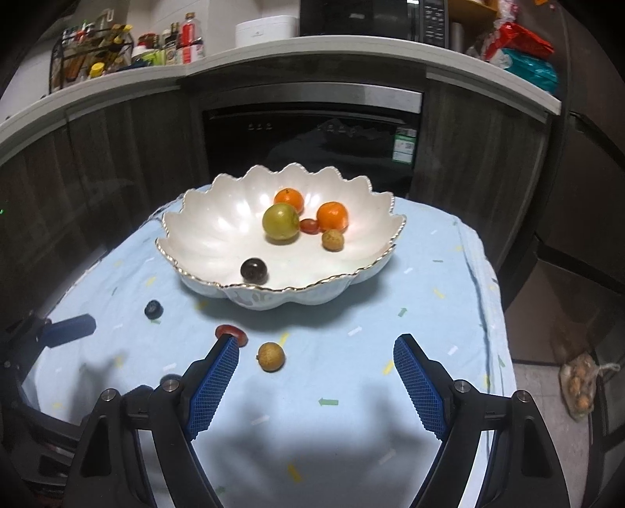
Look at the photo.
Does the oven located at (313, 133) or the blue cloth located at (430, 313) sit farther from the camera?
the oven
Which lies at a shorter distance from the camera: the blueberry located at (153, 309) or the surface at (385, 170)?
the blueberry located at (153, 309)
Say which is more distant from the camera: the brown longan located at (270, 356) or the white scalloped bowl located at (203, 235).
the white scalloped bowl
Guess how far the surface at (268, 150) is from the lens. (Unit: cm)
57.0 cm
in the picture how much farther away the surface at (326, 313) is than the surface at (390, 347)
(Unit: cm)
3.2 cm
